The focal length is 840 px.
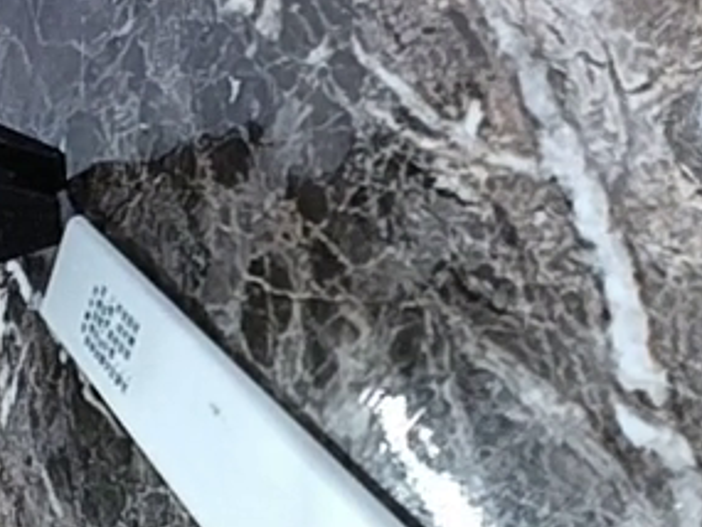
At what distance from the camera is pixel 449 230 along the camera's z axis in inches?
4.75

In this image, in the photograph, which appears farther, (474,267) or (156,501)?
(156,501)

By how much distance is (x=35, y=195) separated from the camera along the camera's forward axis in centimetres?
20.1

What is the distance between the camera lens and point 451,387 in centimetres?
11.6

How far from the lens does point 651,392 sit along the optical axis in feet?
0.308

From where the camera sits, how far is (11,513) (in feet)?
0.711

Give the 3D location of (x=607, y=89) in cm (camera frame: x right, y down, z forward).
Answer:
(3.3, -2.3, 10.5)

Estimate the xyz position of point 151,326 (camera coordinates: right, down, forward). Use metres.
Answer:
(-0.041, 0.013, 0.169)

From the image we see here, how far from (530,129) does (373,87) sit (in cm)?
3.4

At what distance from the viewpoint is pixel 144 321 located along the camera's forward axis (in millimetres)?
173

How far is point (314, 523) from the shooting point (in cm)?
12.5

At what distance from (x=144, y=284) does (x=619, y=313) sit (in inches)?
4.29

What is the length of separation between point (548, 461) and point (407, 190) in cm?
4.7

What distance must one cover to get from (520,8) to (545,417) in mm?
57

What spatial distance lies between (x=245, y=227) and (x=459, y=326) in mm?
55

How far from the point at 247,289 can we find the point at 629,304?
76 millimetres

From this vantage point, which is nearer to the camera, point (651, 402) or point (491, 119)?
point (651, 402)

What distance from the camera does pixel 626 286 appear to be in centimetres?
9.9

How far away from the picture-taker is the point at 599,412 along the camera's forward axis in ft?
0.324

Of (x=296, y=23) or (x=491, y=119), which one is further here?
(x=296, y=23)

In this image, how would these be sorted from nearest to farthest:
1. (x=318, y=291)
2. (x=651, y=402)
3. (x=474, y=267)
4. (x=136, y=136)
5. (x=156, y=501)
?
(x=651, y=402) → (x=474, y=267) → (x=318, y=291) → (x=156, y=501) → (x=136, y=136)

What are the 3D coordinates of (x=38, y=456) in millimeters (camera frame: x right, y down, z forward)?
(-82, 51, 208)

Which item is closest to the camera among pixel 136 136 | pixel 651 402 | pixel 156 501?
pixel 651 402
